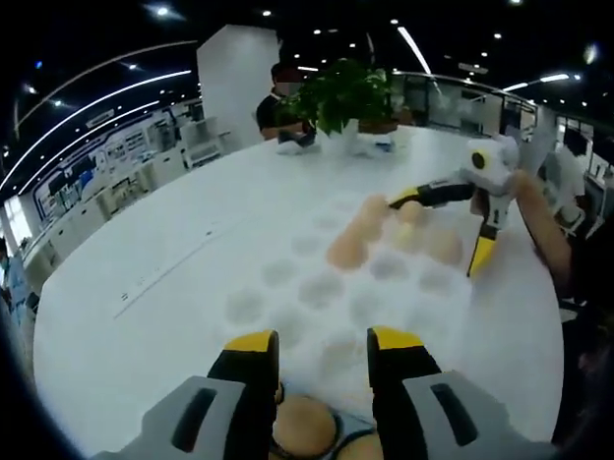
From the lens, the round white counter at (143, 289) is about 24.8 centimetres away.
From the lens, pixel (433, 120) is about 414.2 centimetres away.
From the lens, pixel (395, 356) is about 7.1 centimetres away.
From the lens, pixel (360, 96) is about 50.8 centimetres away.
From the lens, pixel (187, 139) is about 216.8 centimetres away.
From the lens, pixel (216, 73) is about 247.7 centimetres away.
